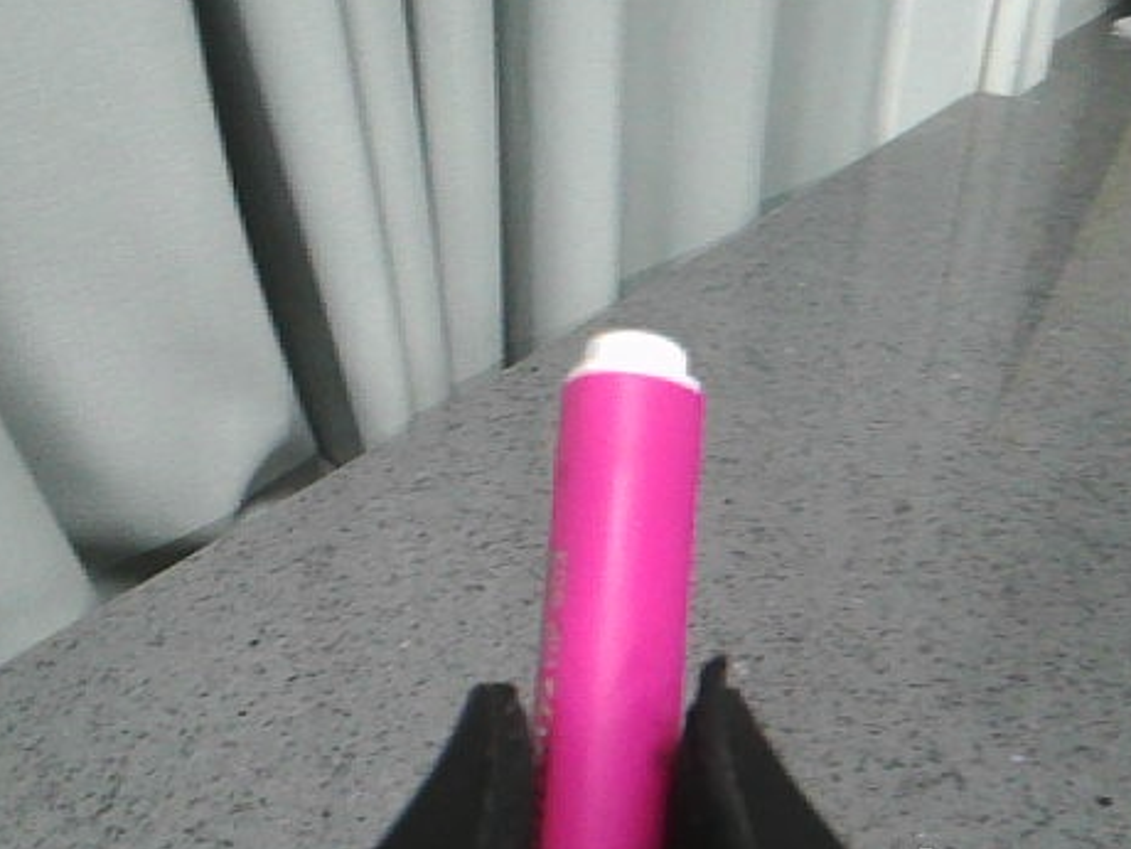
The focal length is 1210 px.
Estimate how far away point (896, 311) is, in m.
0.514
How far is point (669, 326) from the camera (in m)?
0.500
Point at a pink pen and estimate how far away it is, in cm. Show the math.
Location: (625, 473)
Edge pixels: (536, 697), (678, 707)
Apparent size = √((678 - 536)² + (707 - 697)²) = 142 px
Physical size ≈ 1.3 cm
Distance = focal length × physical size / apparent size = 1210 × 1.3 / 142 = 11.1 cm
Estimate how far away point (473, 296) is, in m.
0.478
